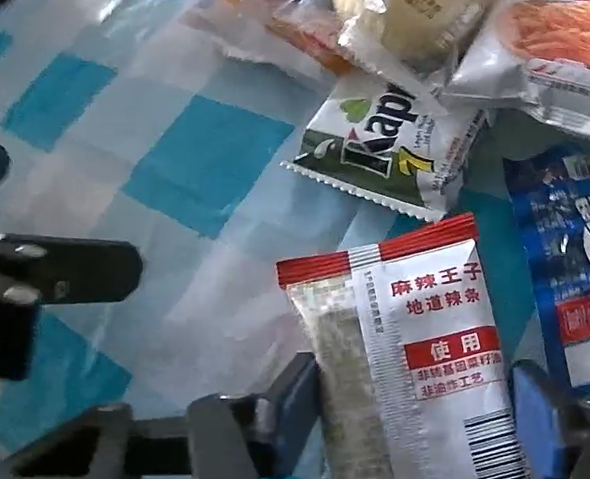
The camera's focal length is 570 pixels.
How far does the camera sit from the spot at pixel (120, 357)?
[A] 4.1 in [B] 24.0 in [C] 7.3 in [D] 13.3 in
C

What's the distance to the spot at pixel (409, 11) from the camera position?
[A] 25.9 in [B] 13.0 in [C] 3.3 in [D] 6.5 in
D

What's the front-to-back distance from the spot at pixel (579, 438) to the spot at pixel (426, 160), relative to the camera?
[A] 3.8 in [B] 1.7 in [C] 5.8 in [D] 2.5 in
A

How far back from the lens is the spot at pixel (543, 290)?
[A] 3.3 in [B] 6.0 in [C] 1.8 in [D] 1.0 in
B

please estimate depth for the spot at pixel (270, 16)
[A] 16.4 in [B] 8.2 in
B

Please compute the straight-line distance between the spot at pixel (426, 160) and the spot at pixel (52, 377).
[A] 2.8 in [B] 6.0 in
B

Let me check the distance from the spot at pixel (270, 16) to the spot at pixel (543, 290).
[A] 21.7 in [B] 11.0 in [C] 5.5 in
C

